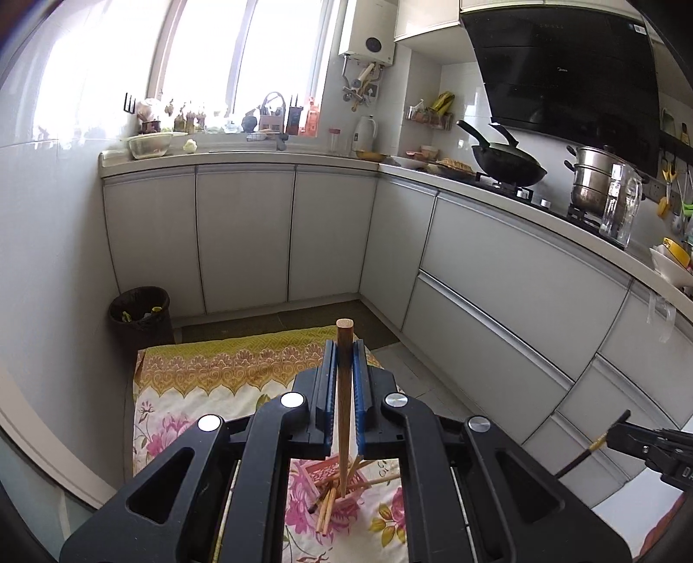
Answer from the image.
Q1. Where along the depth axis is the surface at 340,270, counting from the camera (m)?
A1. 1.357m

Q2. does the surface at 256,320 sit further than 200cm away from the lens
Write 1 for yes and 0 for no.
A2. 0

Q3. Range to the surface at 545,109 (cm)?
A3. 73.9cm

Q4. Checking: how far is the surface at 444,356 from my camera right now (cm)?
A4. 96.6cm

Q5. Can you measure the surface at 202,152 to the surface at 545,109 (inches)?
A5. 67.5in

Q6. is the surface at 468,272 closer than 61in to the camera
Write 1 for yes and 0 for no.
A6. 1

